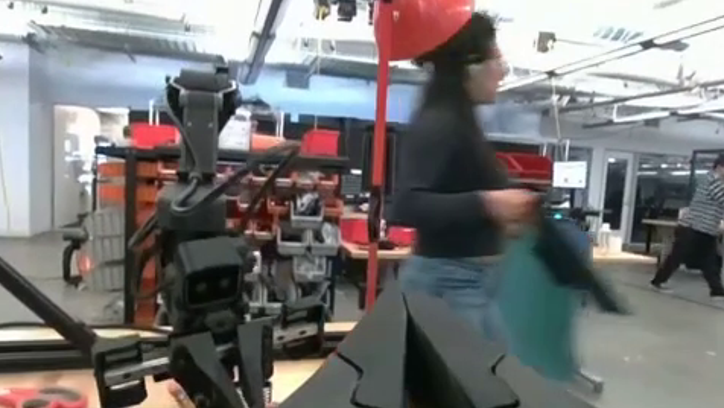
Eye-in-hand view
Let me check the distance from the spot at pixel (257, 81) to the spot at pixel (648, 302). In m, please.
4.54
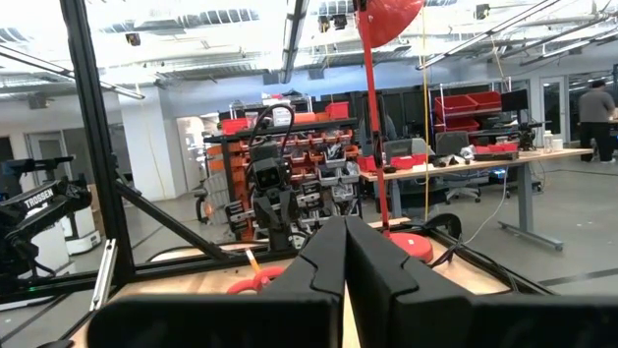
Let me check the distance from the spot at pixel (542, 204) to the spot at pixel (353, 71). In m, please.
3.30
